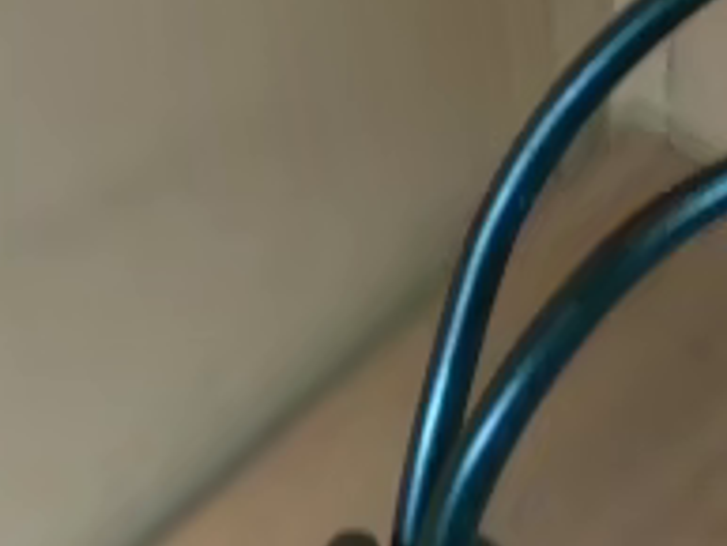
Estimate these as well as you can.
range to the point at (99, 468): 46 centimetres.
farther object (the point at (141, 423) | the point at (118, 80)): The point at (141, 423).
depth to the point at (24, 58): 33 centimetres.
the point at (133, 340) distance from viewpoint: 43 centimetres.
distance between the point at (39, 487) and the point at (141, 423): 4 centimetres.
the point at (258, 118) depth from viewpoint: 41 centimetres.
